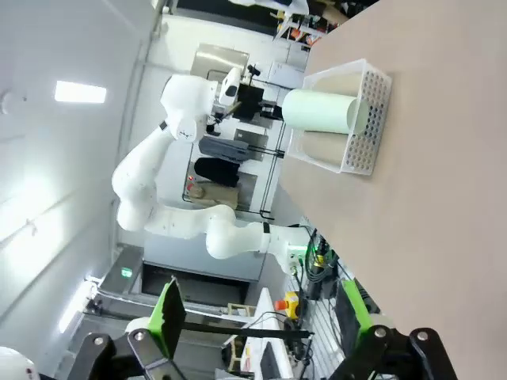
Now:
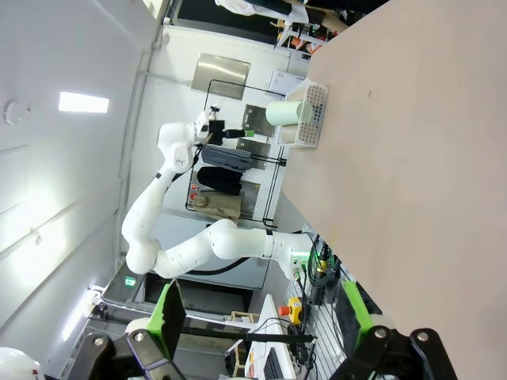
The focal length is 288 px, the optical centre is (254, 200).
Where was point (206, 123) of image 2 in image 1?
moved
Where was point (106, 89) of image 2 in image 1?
[104, 79]
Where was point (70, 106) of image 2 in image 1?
[67, 96]
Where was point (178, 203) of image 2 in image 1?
[175, 193]
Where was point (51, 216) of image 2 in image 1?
[47, 207]
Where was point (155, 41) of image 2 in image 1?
[154, 31]
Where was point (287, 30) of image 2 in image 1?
[287, 21]
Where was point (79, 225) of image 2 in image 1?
[75, 216]
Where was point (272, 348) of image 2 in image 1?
[269, 343]
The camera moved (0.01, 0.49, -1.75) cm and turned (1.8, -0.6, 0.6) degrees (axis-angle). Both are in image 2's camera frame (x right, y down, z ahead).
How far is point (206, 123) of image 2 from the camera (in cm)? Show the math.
Match in image 1: it moved, so can't triangulate
Estimated depth: about 93.7 cm
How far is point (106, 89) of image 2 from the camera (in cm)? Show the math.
Match in image 1: (104, 79)
Lens distortion: too large to triangulate
Estimated depth: about 265.2 cm
